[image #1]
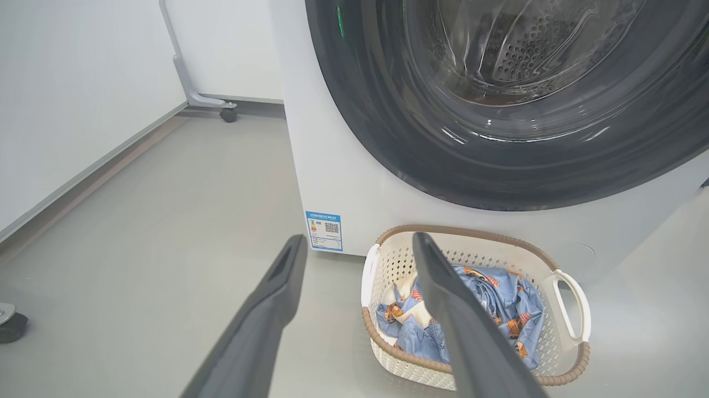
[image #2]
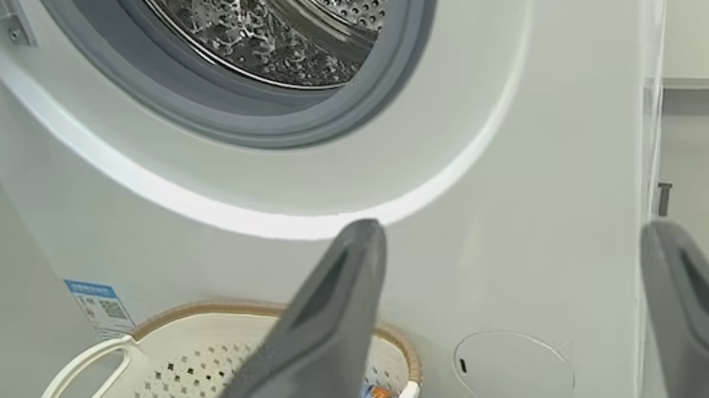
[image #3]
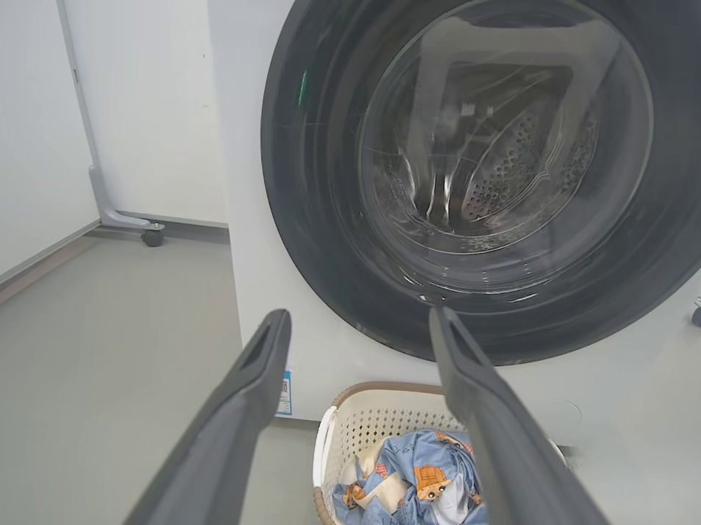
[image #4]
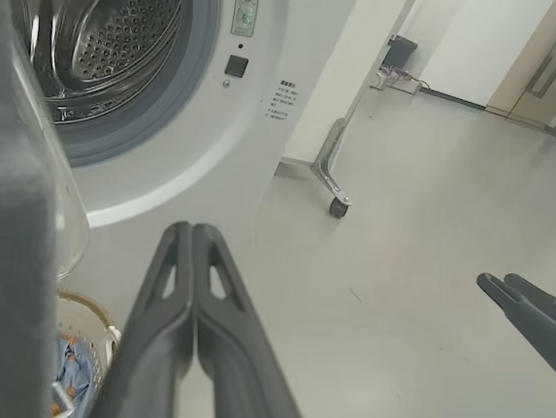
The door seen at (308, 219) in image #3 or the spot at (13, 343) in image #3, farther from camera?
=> It would be the spot at (13, 343) in image #3.
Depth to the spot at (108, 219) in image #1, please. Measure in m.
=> Somewhere near 0.646 metres.
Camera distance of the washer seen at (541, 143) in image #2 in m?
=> Estimated at 0.396 metres.
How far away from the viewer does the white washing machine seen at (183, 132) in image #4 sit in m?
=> Roughly 0.497 metres from the viewpoint.
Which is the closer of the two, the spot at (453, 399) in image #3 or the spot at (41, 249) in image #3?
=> The spot at (453, 399) in image #3, it seems.
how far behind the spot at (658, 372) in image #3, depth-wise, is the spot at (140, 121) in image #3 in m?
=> Approximately 0.135 metres.
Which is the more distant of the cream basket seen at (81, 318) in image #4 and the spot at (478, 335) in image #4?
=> The spot at (478, 335) in image #4 is the farther one.
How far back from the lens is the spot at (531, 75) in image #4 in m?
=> About 3.578 metres.
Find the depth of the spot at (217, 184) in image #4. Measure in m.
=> About 0.540 metres.
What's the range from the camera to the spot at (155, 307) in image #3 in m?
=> Estimated at 0.813 metres.
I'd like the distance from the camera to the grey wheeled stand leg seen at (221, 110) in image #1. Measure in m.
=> The depth is 0.982 metres.
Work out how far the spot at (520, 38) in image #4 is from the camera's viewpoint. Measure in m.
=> 3.374 metres.
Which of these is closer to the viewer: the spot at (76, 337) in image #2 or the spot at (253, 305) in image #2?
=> The spot at (253, 305) in image #2 is closest.
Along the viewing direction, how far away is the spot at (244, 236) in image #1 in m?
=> It's about 0.608 metres away.
